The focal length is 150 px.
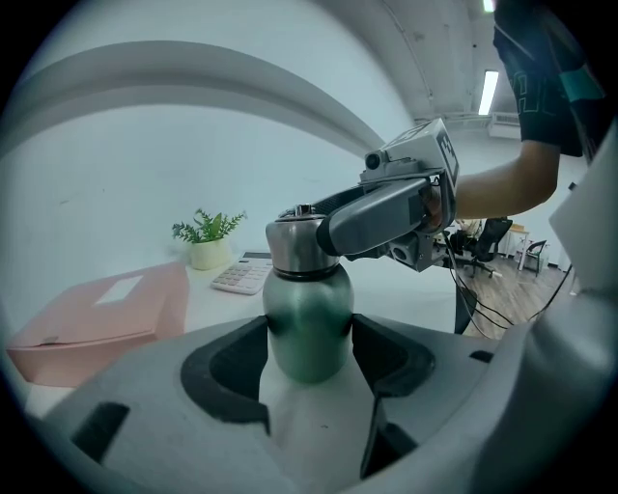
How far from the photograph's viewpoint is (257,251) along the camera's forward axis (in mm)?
378

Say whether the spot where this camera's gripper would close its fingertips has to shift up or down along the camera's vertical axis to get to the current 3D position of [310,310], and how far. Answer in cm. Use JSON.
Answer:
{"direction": "up", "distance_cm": 1.8}

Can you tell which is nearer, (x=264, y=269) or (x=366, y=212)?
(x=366, y=212)

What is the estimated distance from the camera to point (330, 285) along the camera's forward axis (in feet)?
0.26

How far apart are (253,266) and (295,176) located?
51.3cm

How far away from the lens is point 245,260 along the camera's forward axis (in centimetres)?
34.8

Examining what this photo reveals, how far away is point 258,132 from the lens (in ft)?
1.61

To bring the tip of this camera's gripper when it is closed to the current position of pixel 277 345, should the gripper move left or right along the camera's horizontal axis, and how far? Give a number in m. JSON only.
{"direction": "left", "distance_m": 0.030}

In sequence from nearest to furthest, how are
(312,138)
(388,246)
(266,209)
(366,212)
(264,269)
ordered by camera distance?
(366,212) < (388,246) < (264,269) < (266,209) < (312,138)

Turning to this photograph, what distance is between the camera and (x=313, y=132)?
2.215ft

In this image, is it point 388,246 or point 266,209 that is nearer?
point 388,246

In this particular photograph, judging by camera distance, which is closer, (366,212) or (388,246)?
(366,212)

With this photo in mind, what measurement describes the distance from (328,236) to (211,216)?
0.46 m

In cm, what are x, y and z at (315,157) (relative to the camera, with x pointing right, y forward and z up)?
(3.3, 71.3, 47.5)

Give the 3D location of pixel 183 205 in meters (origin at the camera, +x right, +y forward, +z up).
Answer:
(-0.407, 0.379, 0.133)

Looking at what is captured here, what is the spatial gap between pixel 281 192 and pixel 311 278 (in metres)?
0.61

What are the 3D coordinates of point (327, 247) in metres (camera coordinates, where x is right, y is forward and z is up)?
(0.009, 0.072, -0.001)

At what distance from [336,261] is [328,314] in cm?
3.1

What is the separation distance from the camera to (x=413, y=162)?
10.3cm

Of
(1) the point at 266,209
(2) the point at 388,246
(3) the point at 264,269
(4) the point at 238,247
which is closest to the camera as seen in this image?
(2) the point at 388,246

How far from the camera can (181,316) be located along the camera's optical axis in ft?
0.52

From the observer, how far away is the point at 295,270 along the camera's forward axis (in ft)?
0.26

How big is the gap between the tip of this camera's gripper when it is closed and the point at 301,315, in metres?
0.04

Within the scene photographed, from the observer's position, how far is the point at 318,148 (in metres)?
0.71

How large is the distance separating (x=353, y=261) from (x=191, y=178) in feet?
1.90

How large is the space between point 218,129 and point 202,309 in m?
0.58

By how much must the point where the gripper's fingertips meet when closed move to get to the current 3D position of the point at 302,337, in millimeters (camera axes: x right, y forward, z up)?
(-12, -31, -2)
